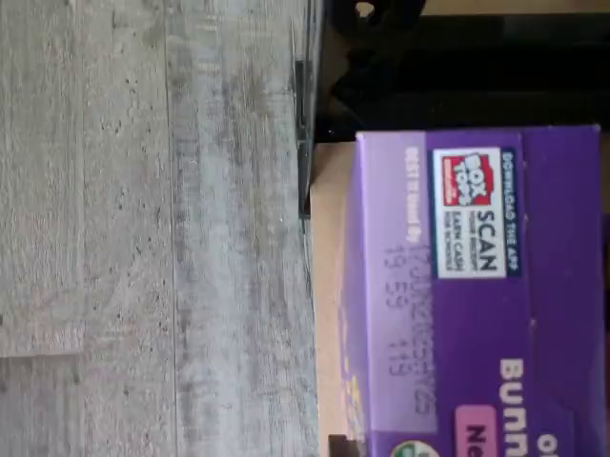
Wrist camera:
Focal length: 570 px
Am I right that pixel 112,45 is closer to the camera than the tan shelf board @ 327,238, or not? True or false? false
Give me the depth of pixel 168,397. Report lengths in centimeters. 36.9 cm
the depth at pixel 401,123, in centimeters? 26.7 cm
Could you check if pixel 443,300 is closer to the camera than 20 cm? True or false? true
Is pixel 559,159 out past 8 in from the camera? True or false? false
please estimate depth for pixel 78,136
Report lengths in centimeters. 38.5 cm
